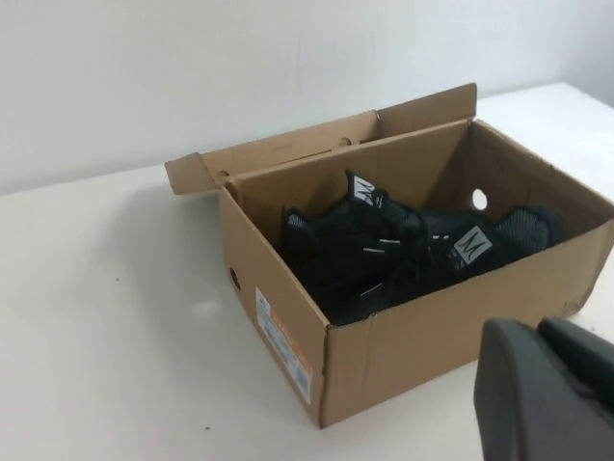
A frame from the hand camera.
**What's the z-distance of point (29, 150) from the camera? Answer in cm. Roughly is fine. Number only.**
76

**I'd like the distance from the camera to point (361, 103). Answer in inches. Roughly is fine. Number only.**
36

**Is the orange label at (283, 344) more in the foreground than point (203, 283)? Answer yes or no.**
yes

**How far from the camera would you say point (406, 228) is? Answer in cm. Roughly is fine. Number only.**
60

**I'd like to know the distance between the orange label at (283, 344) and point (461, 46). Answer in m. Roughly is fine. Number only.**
0.63

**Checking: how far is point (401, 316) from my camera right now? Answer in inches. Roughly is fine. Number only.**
18

